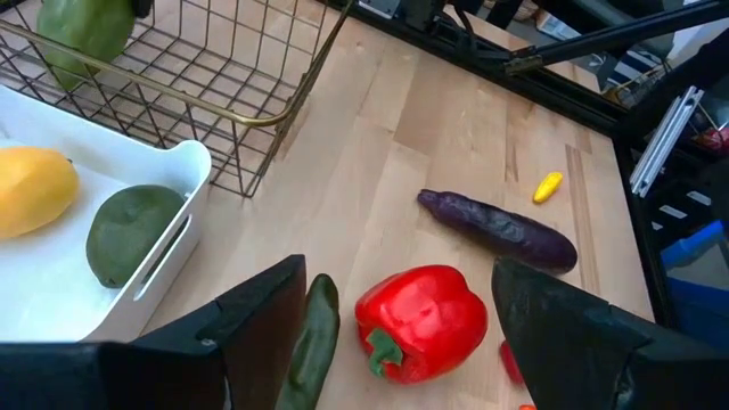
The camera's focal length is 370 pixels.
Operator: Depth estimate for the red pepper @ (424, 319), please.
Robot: 23.3 cm
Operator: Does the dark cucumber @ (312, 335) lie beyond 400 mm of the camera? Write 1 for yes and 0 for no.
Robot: 0
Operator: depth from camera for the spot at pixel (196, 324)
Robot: 6.5 cm
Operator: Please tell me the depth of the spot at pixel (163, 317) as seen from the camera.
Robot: 24.7 cm
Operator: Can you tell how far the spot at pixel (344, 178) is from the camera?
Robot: 35.9 cm
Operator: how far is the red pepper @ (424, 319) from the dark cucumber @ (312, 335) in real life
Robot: 7.3 cm
